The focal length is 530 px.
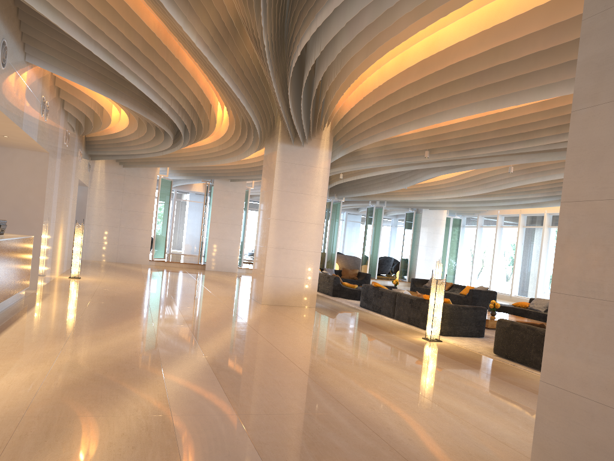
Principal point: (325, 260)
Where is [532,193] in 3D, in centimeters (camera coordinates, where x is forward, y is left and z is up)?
(1570, -612, 200)

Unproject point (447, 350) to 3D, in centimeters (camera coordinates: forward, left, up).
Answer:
(819, -188, -138)

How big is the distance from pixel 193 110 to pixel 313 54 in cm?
515

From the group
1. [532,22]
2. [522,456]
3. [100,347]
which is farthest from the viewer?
[100,347]

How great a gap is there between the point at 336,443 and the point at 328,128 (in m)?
9.09

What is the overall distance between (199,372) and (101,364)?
96 centimetres

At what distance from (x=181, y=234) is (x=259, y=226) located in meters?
16.3

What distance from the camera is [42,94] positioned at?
879cm

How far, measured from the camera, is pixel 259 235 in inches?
484

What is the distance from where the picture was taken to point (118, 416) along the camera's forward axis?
390 centimetres

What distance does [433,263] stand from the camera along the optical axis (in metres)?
24.0

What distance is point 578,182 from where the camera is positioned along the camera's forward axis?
11.7 ft

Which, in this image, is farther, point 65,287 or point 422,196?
point 422,196

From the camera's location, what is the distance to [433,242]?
23.9 metres

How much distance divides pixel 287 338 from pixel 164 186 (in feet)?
47.6

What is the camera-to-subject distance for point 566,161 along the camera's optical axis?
3.67 metres

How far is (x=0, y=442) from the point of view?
10.7 ft

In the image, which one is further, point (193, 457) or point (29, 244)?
point (29, 244)

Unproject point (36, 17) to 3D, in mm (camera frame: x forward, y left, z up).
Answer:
(6811, 3696, 3116)

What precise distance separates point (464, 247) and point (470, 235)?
0.70 meters

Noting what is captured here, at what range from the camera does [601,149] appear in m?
3.40

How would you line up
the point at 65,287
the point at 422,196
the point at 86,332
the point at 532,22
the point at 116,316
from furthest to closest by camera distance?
the point at 422,196 > the point at 65,287 > the point at 116,316 > the point at 86,332 > the point at 532,22

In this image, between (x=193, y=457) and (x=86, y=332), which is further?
(x=86, y=332)
